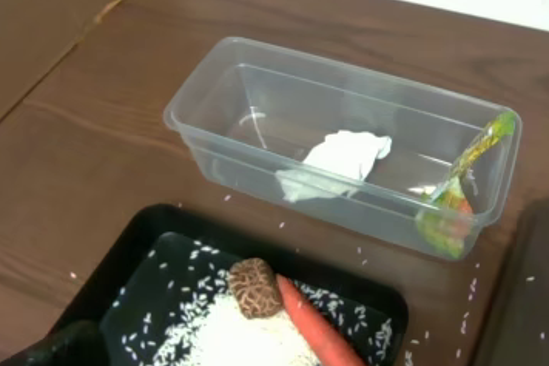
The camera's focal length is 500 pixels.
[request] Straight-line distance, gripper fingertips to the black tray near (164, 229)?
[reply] 43.7 cm
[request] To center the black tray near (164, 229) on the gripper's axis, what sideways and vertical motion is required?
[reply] 18.1 cm left / 19.9 cm down
